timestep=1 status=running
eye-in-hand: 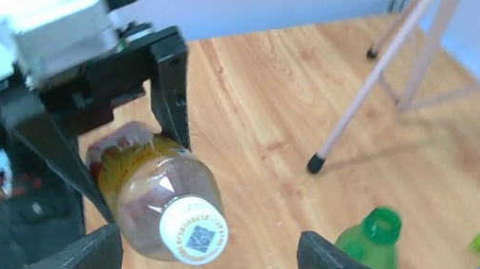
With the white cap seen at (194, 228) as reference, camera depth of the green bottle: farther.
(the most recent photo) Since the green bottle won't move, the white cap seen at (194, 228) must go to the right in the image to meet it.
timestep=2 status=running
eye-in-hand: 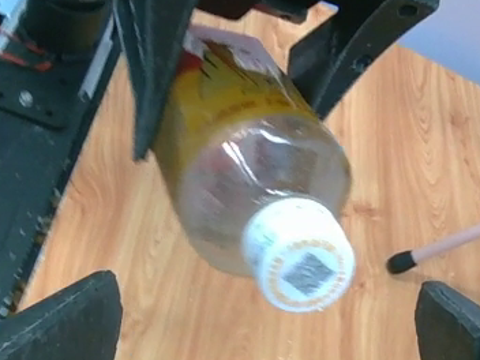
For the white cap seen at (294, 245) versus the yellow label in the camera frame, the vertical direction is down.
